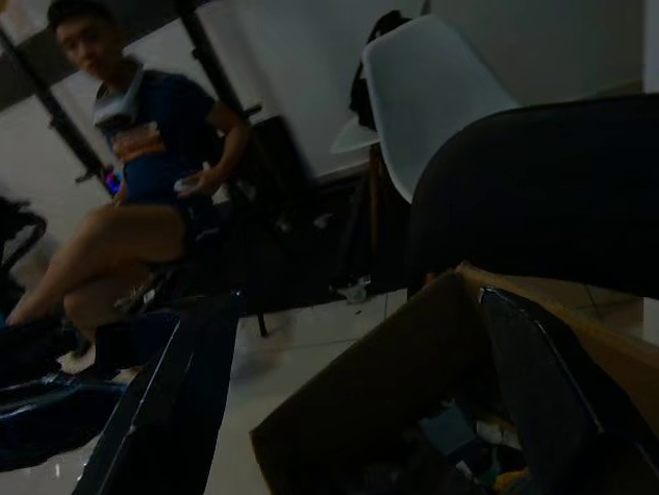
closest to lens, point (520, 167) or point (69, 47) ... point (520, 167)
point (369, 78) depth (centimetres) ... 105
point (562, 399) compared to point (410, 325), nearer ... point (562, 399)
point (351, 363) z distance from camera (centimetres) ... 46
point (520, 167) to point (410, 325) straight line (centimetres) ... 21
